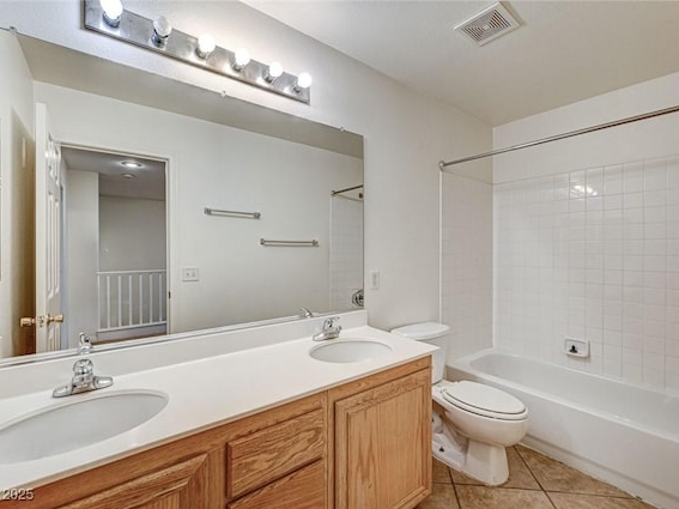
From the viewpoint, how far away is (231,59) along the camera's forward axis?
1484 mm

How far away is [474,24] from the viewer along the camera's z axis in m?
1.59

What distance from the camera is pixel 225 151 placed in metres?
1.51

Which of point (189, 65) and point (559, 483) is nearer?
point (189, 65)

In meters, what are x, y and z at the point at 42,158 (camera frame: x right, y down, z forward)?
(-0.97, -0.31, 1.10)

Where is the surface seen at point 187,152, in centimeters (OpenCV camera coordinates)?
(-64, -43, 140)

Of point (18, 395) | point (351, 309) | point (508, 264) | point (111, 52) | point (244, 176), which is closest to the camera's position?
point (18, 395)

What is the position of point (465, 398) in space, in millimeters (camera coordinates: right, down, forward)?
(712, 813, 1817)

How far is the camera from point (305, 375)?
1189 mm

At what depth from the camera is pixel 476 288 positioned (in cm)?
271

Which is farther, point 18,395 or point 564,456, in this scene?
point 564,456

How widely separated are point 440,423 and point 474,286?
3.70 ft

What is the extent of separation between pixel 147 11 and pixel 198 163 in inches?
22.6

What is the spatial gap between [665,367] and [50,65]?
11.3ft

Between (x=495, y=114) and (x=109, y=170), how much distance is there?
268 centimetres

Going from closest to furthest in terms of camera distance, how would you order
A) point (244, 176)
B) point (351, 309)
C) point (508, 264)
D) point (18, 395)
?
1. point (18, 395)
2. point (244, 176)
3. point (351, 309)
4. point (508, 264)

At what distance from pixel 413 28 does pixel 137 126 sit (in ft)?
4.53

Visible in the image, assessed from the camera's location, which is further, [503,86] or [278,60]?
[503,86]

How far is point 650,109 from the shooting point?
2.06 m

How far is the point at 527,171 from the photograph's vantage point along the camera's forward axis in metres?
2.68

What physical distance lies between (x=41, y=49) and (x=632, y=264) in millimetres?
3224

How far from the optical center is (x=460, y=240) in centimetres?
258

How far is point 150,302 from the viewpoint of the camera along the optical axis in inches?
51.5
